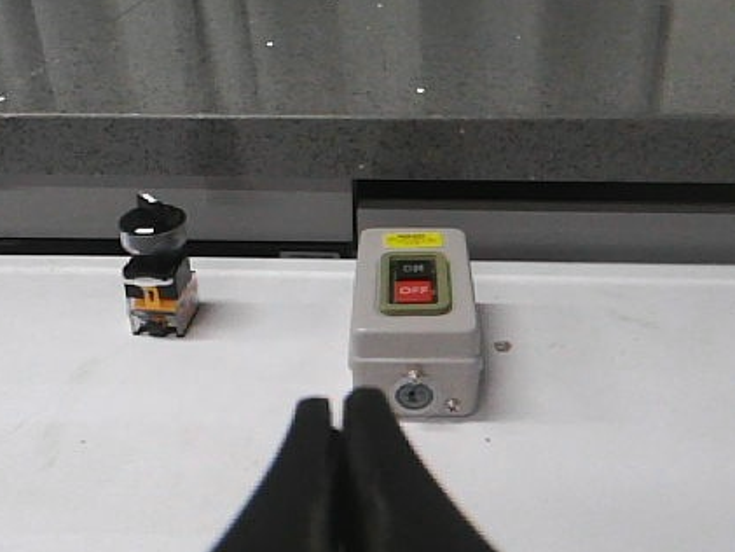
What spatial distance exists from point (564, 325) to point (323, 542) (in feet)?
1.329

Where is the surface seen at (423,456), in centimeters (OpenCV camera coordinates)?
(2.4, 7.8, 38.1)

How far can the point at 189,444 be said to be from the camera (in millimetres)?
389

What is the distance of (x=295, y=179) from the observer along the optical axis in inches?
20.17

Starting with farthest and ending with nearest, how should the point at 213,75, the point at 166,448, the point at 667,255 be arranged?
the point at 213,75, the point at 667,255, the point at 166,448

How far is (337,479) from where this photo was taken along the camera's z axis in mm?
90

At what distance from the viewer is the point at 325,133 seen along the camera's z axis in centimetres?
48.8

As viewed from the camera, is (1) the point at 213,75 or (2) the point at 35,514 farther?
(1) the point at 213,75

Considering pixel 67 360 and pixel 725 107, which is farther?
pixel 725 107

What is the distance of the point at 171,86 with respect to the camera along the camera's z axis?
54.3 centimetres

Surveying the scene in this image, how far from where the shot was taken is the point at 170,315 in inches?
17.89

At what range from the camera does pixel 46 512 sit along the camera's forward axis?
0.353m

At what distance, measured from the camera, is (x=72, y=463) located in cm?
37.8

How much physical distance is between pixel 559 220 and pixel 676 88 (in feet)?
0.343

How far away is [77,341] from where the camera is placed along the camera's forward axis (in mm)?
460

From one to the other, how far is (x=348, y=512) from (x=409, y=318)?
0.298 m

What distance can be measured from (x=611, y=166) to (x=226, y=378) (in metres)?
0.242

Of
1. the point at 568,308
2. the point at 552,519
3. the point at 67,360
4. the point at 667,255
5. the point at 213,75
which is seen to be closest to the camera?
the point at 552,519

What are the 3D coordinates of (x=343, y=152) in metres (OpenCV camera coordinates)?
(-0.014, -0.071, 0.493)

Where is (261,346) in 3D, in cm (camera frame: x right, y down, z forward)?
(-5.6, 3.7, 45.5)

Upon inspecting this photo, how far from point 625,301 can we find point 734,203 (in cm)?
9.1

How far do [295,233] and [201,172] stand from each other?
0.242 feet

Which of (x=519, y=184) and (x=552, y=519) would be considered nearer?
(x=552, y=519)
